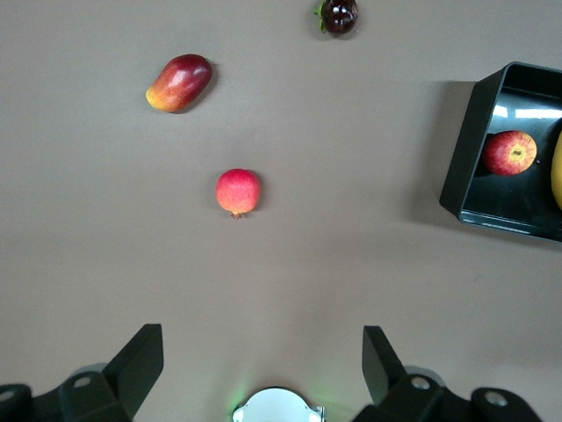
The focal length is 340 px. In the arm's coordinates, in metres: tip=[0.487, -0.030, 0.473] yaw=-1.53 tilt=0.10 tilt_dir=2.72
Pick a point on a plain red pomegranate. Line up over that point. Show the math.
Plain red pomegranate: pixel (239, 188)
Going straight down, the gripper lands at: (290, 201)
Gap right in the picture ≈ -0.083 m
Gap up in the picture ≈ 0.032 m
Picture right, in the arm's axes = (cos(yaw), sin(yaw)) = (cos(-1.53), sin(-1.53)) = (0.041, -0.999)
Picture up, in the arm's axes = (-sin(yaw), cos(yaw)) = (0.999, 0.041)
Move = gap right * picture right + gap up * picture up = -0.083 * (0.041, -0.999) + 0.032 * (0.999, 0.041) = (0.029, 0.084) m
Goal = tip + move = (0.487, -0.030) + (0.029, 0.084) = (0.516, 0.054) m
Length of the move = sqrt(0.029^2 + 0.084^2) = 0.089 m
Lined up to begin with (within 0.02 m)? 0.089 >= 0.02, so no
